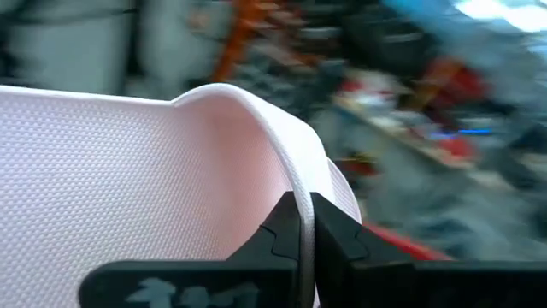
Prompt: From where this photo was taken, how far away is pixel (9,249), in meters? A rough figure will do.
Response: The camera is 0.10 m from pixel (9,249).

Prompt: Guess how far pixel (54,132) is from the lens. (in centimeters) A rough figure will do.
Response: Roughly 12 cm.

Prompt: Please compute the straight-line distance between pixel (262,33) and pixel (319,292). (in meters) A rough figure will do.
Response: About 2.20 m, straight-line.

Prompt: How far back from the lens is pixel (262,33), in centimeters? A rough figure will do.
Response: It's 206 cm away.

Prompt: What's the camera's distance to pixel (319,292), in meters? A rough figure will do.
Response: 0.08 m.

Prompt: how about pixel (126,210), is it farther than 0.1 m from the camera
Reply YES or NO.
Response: YES

